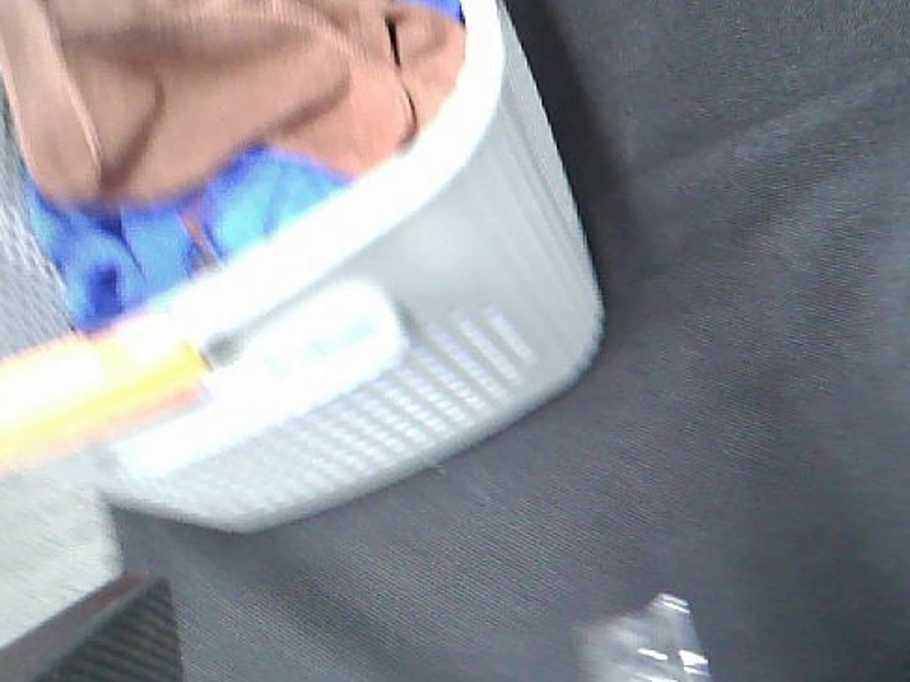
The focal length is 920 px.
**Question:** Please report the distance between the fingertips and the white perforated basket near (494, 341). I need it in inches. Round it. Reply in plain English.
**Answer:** 10 inches from the fingertips.

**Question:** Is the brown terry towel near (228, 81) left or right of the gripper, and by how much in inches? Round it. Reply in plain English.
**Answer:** Approximately 6 inches left.

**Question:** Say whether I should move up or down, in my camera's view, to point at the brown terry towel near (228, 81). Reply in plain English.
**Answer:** Up, in its own frame.

